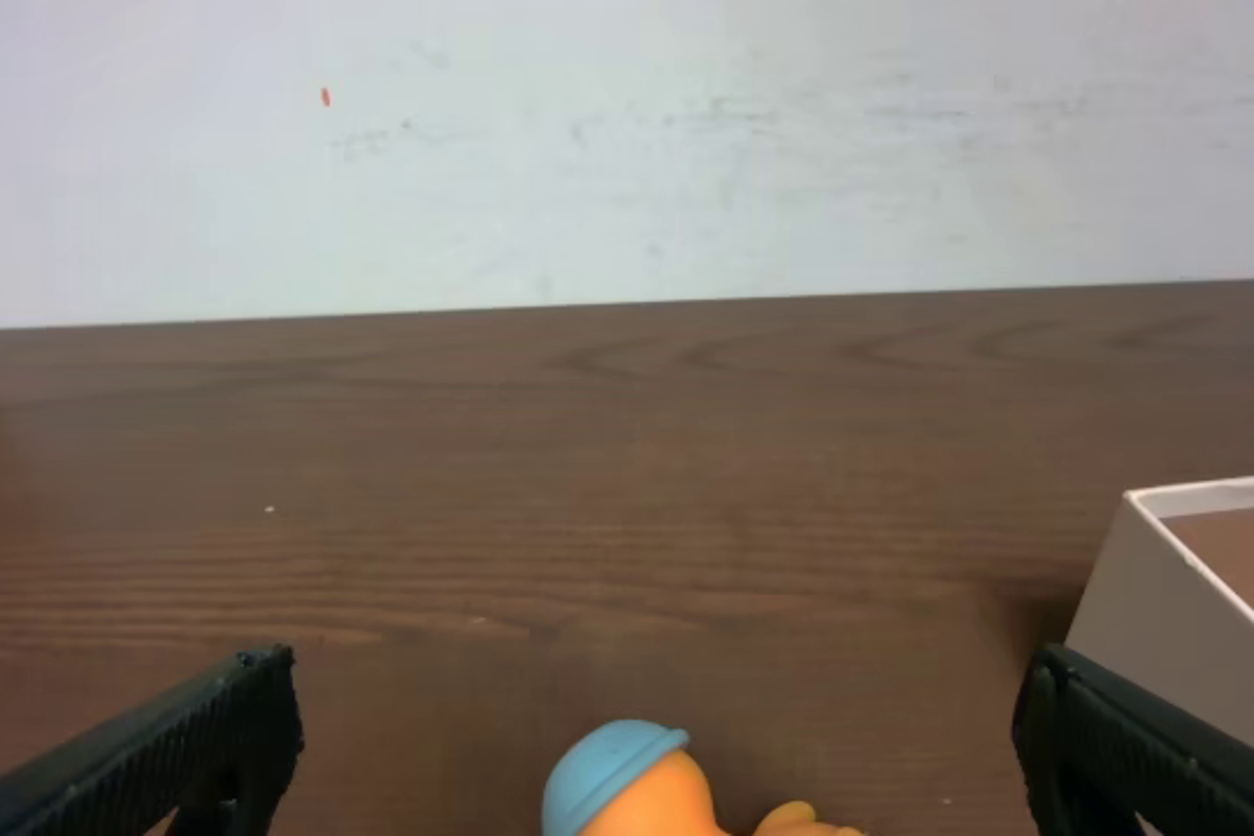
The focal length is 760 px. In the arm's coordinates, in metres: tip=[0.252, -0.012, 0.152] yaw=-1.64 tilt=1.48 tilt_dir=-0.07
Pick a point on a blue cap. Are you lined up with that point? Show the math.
Blue cap: pixel (628, 744)
Spot straight below the gripper: below the picture
Error right in the picture ≈ -0.006 m
Error up in the picture ≈ 0.073 m
Picture right, in the arm's axes = (cos(yaw), sin(yaw)) = (cos(-1.64), sin(-1.64)) = (-0.069, -0.998)
Picture up, in the arm's axes = (-sin(yaw), cos(yaw)) = (0.998, -0.069)
Move = error right × picture right + error up × picture up = -0.006 × (-0.069, -0.998) + 0.073 × (0.998, -0.069) = (0.073, 0.001) m
Goal = tip + move = (0.252, -0.012) + (0.073, 0.001) = (0.325, -0.011) m
Length of the move = √(0.073² + 0.001²) = 0.073 m
Lined up (within 0.02 m)? 0.073 ≥ 0.02, so no
